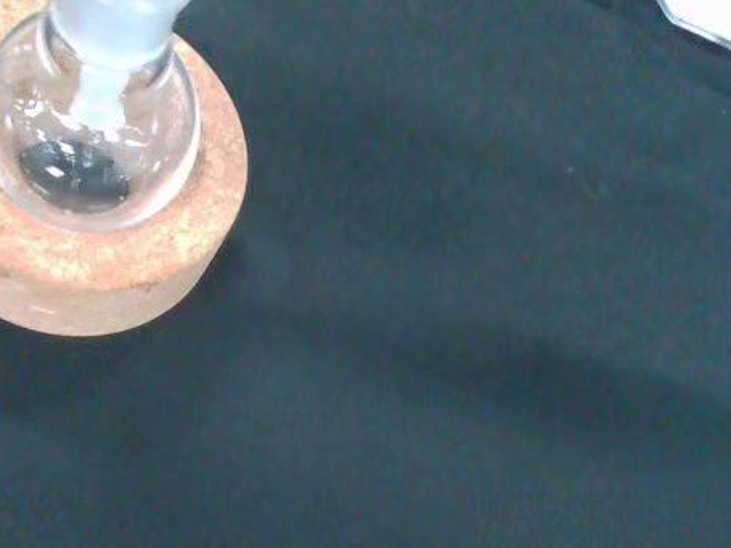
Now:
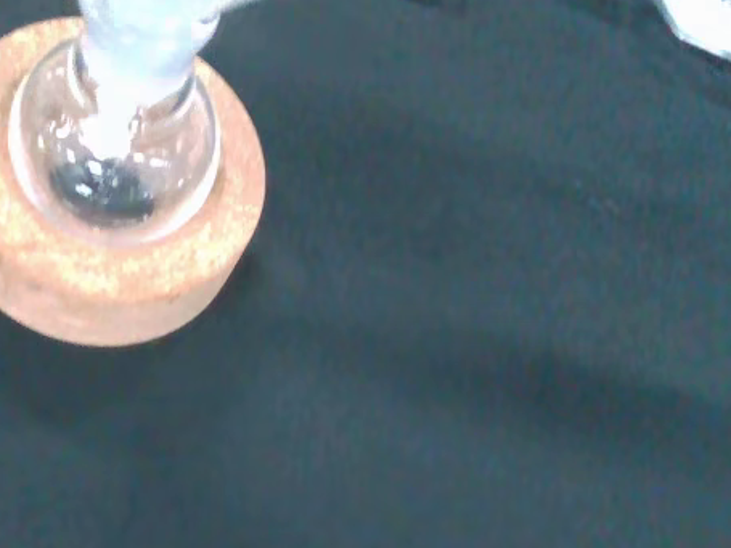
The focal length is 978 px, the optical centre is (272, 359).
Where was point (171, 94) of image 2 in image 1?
[149, 62]
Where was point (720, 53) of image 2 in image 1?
[713, 38]
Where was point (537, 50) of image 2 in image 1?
[528, 32]
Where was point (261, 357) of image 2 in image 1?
[242, 348]
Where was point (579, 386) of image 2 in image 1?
[572, 378]
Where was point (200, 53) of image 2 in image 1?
[178, 32]
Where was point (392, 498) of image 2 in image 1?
[380, 495]
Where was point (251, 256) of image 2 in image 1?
[232, 242]
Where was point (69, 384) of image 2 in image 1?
[41, 376]
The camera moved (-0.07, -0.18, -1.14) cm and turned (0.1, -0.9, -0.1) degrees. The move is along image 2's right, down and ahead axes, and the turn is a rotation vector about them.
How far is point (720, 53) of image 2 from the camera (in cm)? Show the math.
Same point in image 1: (713, 38)
Lens distortion: small
With the camera's turn undone = (713, 38) rotated by (-0.1, 0.9, 0.1) degrees = (732, 38)
Disparity in y = 38 - 53 = -15 px
Pixels from centre = 38 - 359 = -321 px
Depth = (focal length * move down - pixels from centre * move ahead) / disparity = (978 * (-0.18) - (-321) * (-1.14)) / (-15) = (-176.04 - 365.94) / (-15) = -541.98 / (-15) = 36.1 cm
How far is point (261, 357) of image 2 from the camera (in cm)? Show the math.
Same point in image 1: (242, 348)
Lens distortion: small
With the camera's turn undone = (242, 348) rotated by (-0.1, 0.9, 0.1) degrees = (257, 350)
Disparity in y = 350 - 357 = -7 px, too small to triangulate
Estimated depth ~ 26.4 cm
